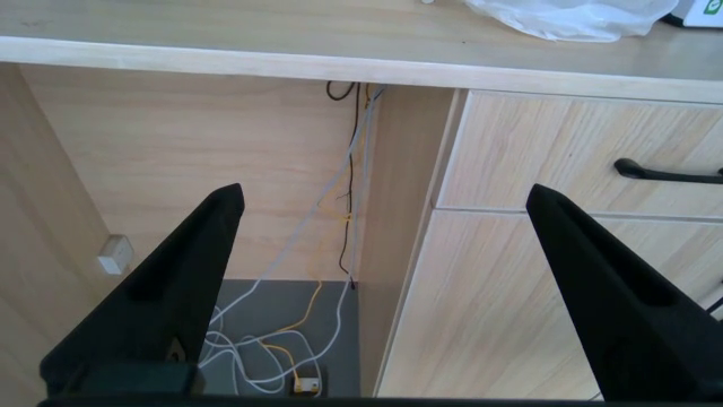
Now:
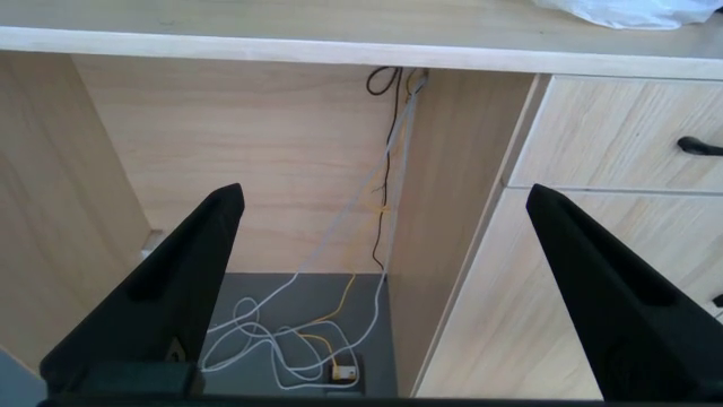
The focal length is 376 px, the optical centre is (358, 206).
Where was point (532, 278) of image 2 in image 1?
[477, 300]
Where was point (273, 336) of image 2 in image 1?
[235, 346]
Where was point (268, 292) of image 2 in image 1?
[230, 299]
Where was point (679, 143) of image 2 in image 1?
[615, 165]
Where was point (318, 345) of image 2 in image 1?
[280, 356]
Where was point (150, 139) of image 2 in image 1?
[103, 141]
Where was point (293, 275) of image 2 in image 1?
[255, 282]
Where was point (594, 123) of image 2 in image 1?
[523, 142]
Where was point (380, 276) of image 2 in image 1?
[344, 285]
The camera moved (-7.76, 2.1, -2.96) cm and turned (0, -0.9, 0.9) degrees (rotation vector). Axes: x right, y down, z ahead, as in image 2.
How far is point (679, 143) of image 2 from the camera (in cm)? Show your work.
In image 1: (615, 165)
Lens distortion: small
Without the rotation = (615, 165) rotated by (0, 0.9, -0.9) degrees = (623, 160)
Shift in x = 623 − 679 = -56 px
Pixels from centre = 623 − 358 = 265 px
Depth = (focal length × move right − pixels from centre × move ahead) / shift = (376 × (-7.76) − 265 × (-2.96)) / (-56) = (-2917.76 − (-784.4)) / (-56) = -2133.36 / (-56) = 38.1 cm
